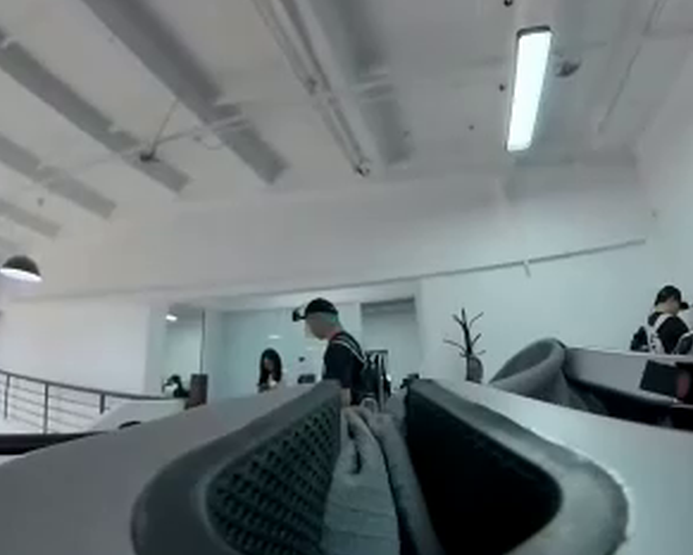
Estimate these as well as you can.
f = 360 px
(1) How much distance separates the camera from the surface at column 86, row 320 (meters)? Number only.
Solution: 5.0
(2) How much distance separates the camera from the surface at column 506, row 277 (meters)? Number only.
Solution: 3.3
(3) How much distance separates the camera from the surface at column 460, row 315 (meters)? Number only.
Solution: 3.3
(4) How much distance separates the camera from the surface at column 482, row 1 (meters)? Number only.
Solution: 1.9
